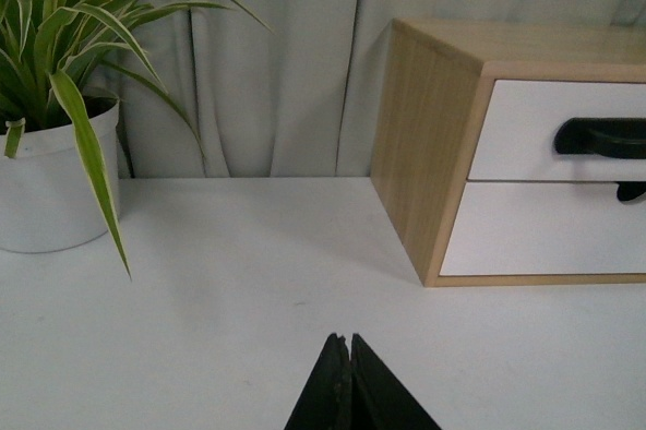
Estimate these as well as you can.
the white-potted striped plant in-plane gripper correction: left 0.23 m, up 0.04 m
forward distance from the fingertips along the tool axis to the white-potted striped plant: 0.31 m
